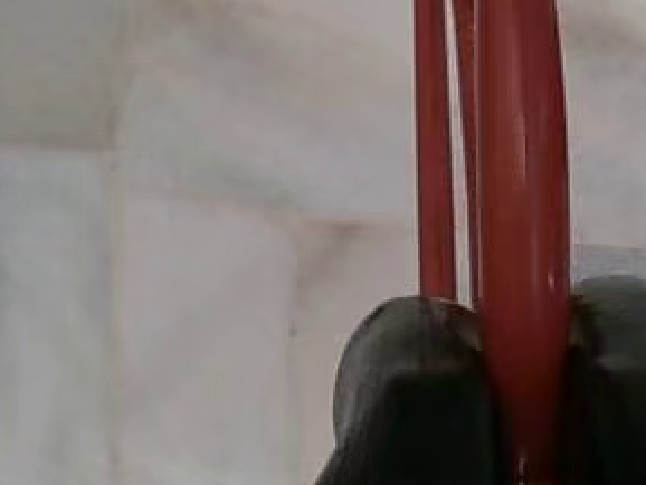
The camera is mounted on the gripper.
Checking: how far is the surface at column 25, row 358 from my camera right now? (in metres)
0.750 m
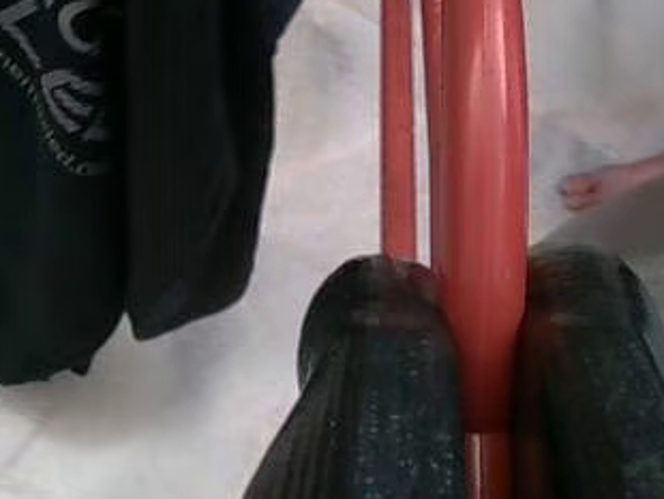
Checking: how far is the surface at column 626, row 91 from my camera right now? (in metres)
1.097 m
